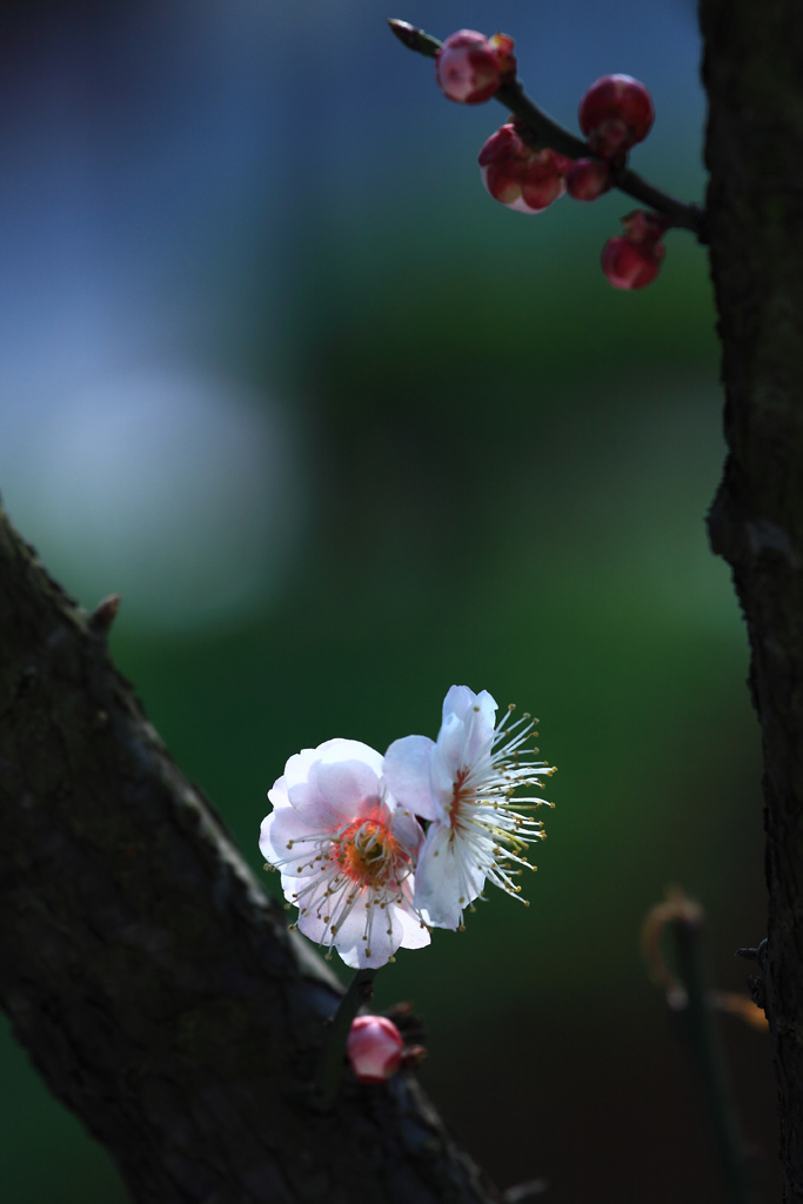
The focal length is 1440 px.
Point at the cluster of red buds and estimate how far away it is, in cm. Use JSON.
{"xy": [549, 168], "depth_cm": 14.3}
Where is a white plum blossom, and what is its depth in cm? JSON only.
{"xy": [467, 803], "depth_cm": 15.9}
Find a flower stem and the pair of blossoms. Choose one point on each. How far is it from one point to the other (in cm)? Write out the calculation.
Flower stem: pixel (566, 140), depth ≈ 13.6 cm
Pair of blossoms: pixel (403, 830), depth ≈ 14.6 cm
Difference in the image plane ≈ 6.9 cm
Depth difference = 14.6 − 13.6 = 1.0 cm
Distance = √(difference in the image plane² + depth difference²) = √(6.9² + 1.0²) = 7.0 cm
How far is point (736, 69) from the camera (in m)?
0.126
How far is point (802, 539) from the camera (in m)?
0.134
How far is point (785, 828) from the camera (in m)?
0.145
